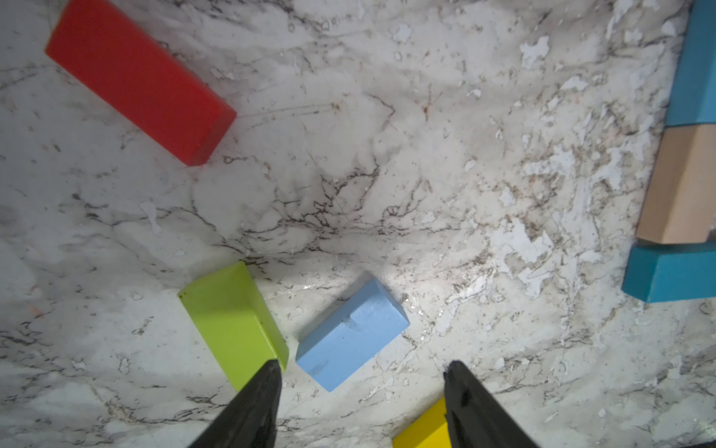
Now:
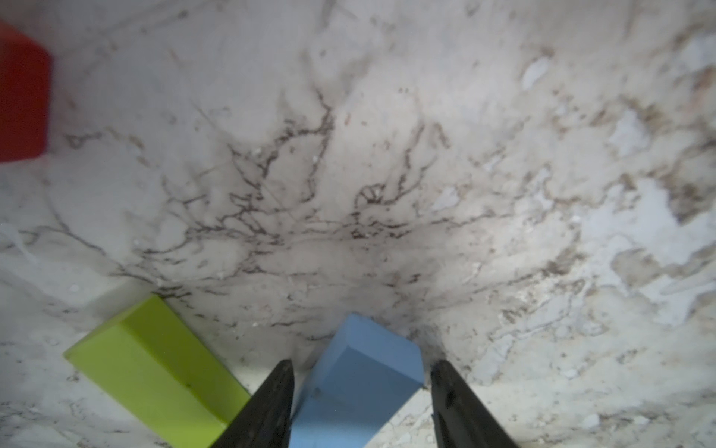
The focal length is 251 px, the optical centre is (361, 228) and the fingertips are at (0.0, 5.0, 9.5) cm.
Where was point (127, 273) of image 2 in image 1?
[226, 245]
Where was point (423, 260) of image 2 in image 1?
[414, 250]
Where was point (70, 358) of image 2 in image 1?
[183, 297]
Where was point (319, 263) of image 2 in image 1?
[356, 247]
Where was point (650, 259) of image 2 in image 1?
[520, 258]
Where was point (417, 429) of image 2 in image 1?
[398, 374]
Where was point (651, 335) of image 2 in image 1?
[525, 303]
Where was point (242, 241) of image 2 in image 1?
[313, 230]
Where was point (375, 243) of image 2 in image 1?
[390, 238]
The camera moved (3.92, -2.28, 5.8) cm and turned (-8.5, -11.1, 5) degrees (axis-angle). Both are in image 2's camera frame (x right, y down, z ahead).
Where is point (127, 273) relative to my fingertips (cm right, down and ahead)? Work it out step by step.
In image 1: (226, 245)
Lens distortion: small
Corrected for the turn = (226, 245) rotated by (8.5, 11.1, -5) degrees = (284, 217)
Shift in x = 284 − 127 = 157 px
Pixels from centre = 284 − 361 = -77 px
Depth = (focal length × move right − pixels from centre × move ahead) ÷ shift = (251 × 3.92 − (-77) × 5.8) ÷ 157 = (983.92 − (-446.6)) ÷ 157 = 1430.52 ÷ 157 = 9.1 cm
Right of the camera = (x − centre x) × depth ÷ focal length = (127 − 361) × 9.1 ÷ 251 = -8.5 cm
Down from the camera = (y − centre y) × depth ÷ focal length = (273 − 228) × 9.1 ÷ 251 = 1.6 cm
From the fingertips = (right, down, depth) − fingertips = (-8.5, 1.6, 9.1) − (0.0, 5.0, 9.5) = (-8.5, -3.4, -0.4) cm
Between the fingers? no
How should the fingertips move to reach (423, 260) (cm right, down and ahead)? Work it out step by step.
In image 1: (414, 250)
Lens distortion: small
Corrected for the turn = (414, 250) rotated by (8.5, 11.1, -5) degrees = (468, 206)
Shift in y = 206 − 260 = -54 px
Pixels from centre = 206 − 228 = -22 px
Depth = (focal length × move down − pixels from centre × move ahead) ÷ shift = (251 × (-2.28) − (-22) × 5.8) ÷ (-54) = (-572.28 − (-127.6)) ÷ (-54) = -444.68 ÷ (-54) = 8.2 cm
Right of the camera = (x − centre x) × depth ÷ focal length = (423 − 361) × 8.2 ÷ 251 = 2.0 cm
Down from the camera = (y − centre y) × depth ÷ focal length = (260 − 228) × 8.2 ÷ 251 = 1.0 cm
From the fingertips = (right, down, depth) − fingertips = (2.0, 1.0, 8.2) − (0.0, 5.0, 9.5) = (2.0, -4.0, -1.3) cm
Between the fingers? no
